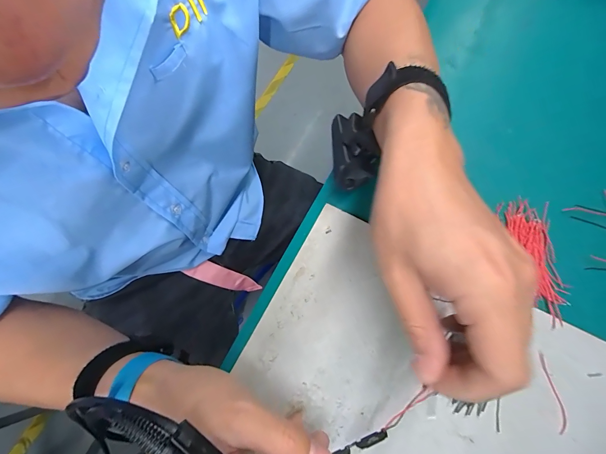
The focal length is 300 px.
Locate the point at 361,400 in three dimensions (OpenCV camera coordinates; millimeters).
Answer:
(46, 137, 236)

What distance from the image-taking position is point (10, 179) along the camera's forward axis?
199mm

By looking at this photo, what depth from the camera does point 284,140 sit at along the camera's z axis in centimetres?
124.3

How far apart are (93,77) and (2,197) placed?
0.345 feet

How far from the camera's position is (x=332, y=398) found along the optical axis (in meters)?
0.24

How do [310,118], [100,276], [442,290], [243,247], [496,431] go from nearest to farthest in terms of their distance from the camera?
[442,290] < [496,431] < [100,276] < [243,247] < [310,118]

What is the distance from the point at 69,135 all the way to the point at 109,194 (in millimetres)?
77

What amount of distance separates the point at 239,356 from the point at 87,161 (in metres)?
0.20

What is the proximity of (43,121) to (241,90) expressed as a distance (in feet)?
0.54

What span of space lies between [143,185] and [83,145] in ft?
0.28

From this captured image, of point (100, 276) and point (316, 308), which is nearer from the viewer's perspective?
point (316, 308)

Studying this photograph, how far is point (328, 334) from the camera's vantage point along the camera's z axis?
0.825ft

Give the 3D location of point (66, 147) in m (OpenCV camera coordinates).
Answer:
(-0.172, -0.058, 0.218)

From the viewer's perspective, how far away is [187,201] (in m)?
0.35

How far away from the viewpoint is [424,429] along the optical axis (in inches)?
9.07

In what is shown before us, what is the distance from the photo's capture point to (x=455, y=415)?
0.763ft

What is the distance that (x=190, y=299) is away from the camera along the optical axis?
0.46 metres

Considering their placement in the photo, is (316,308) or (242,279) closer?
(316,308)

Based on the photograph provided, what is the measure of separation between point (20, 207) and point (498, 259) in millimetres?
303

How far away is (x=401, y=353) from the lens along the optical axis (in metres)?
0.24

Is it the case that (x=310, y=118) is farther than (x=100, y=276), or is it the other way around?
(x=310, y=118)

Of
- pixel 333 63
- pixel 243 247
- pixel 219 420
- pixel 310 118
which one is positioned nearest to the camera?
pixel 219 420

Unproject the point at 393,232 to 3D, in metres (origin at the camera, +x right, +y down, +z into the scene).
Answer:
(0.049, 0.003, 0.162)
